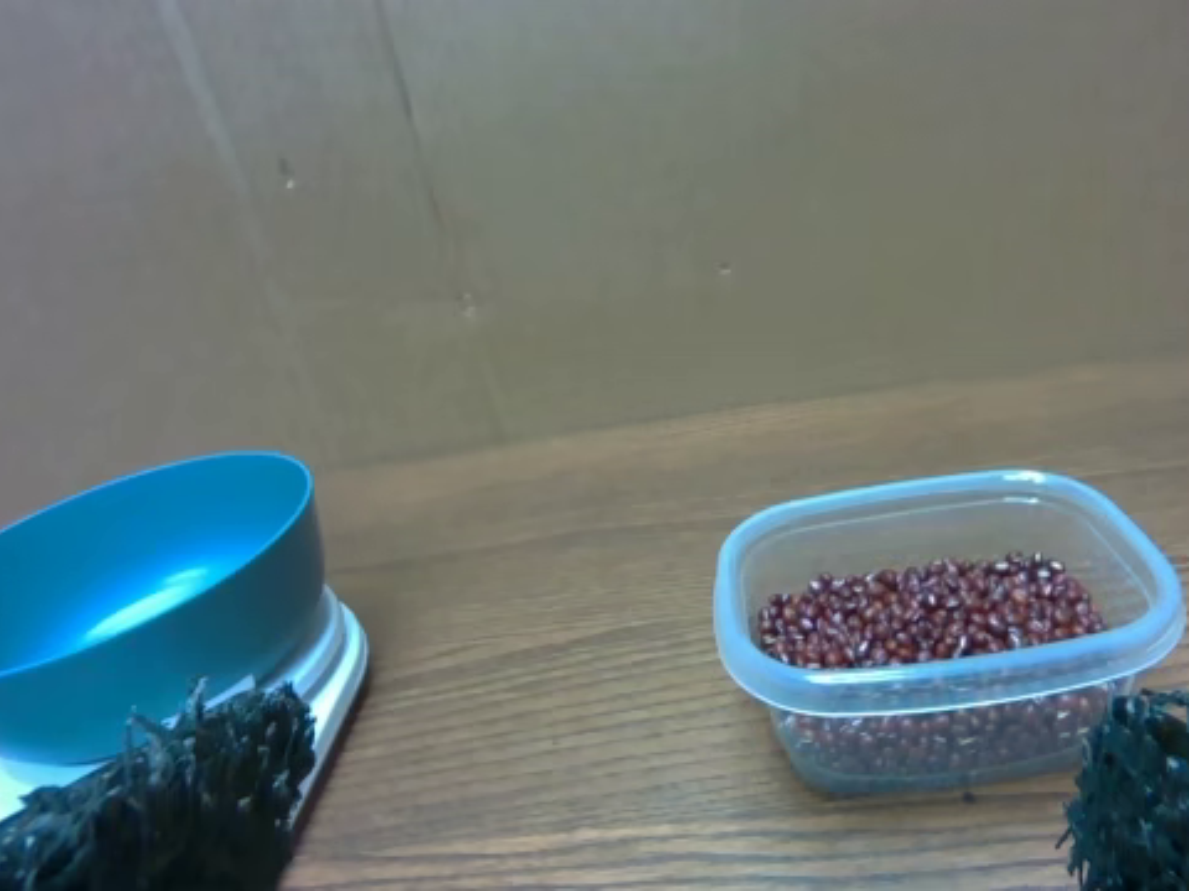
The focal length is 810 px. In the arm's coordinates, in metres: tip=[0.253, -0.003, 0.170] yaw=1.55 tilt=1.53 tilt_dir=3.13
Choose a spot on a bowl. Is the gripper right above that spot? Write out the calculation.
Bowl: at (120, 595)
Going straight down, the gripper lands: below the image
Gap right in the image ≈ -0.323 m
Gap up in the image ≈ 0.256 m
Image right, in the arm's axes = (cos(yaw), sin(yaw)) = (cos(1.55), sin(1.55)) = (0.021, 1.000)
Image up, in the arm's axes = (-sin(yaw), cos(yaw)) = (-1.000, 0.021)
Move = gap right × image right + gap up × image up = -0.323 × (0.021, 1.000) + 0.256 × (-1.000, 0.021) = (-0.263, -0.318) m
Goal = tip + move = (0.253, -0.003) + (-0.263, -0.318) = (-0.010, -0.321) m
Distance to move = √((-0.263)² + (-0.318)²) = 0.413 m
Lined up (within 0.02 m)? 0.413 ≥ 0.02, so no
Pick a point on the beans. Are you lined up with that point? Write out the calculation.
Beans: at (922, 607)
Going straight down, the gripper lands: below the image
Gap right in the image ≈ 0.066 m
Gap up in the image ≈ 0.189 m
Image right, in the arm's axes = (cos(yaw), sin(yaw)) = (cos(1.55), sin(1.55)) = (0.021, 1.000)
Image up, in the arm's axes = (-sin(yaw), cos(yaw)) = (-1.000, 0.021)
Move = gap right × image right + gap up × image up = 0.066 × (0.021, 1.000) + 0.189 × (-1.000, 0.021) = (-0.188, 0.070) m
Goal = tip + move = (0.253, -0.003) + (-0.188, 0.070) = (0.065, 0.067) m
Distance to move = √((-0.188)² + 0.070²) = 0.201 m
Lined up (within 0.02 m)? 0.201 ≥ 0.02, so no
